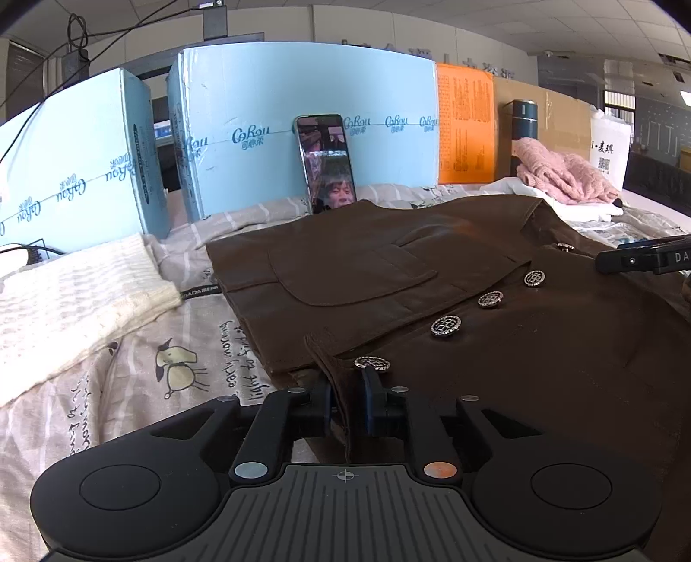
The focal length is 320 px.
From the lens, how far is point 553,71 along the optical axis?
156.26 inches

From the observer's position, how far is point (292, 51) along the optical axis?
35.3 centimetres

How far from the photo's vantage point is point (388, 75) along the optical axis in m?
0.454

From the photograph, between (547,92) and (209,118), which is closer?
(209,118)

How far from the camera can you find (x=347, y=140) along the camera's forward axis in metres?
0.461

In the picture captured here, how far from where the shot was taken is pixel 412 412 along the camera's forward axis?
8.6 centimetres

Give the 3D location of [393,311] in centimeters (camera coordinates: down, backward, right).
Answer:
(1.1, -23.1, 3.3)

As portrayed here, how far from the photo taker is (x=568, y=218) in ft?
1.421

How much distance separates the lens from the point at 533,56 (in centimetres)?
401.8

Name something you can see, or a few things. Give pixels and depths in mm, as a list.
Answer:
- printed bedsheet [143,381]: 179 mm
- brown vest [432,277]: 267 mm
- cream knit garment [74,298]: 222 mm

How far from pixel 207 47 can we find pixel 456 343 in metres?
0.435

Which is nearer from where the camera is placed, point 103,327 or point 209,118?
point 103,327

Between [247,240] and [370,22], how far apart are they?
4566 millimetres

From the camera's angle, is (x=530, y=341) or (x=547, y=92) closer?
(x=530, y=341)

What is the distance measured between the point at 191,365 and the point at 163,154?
1.147 metres

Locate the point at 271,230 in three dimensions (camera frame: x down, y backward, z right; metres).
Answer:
(-0.075, -0.351, -0.085)

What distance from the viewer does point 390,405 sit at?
99 mm

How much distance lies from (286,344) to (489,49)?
19.521 ft
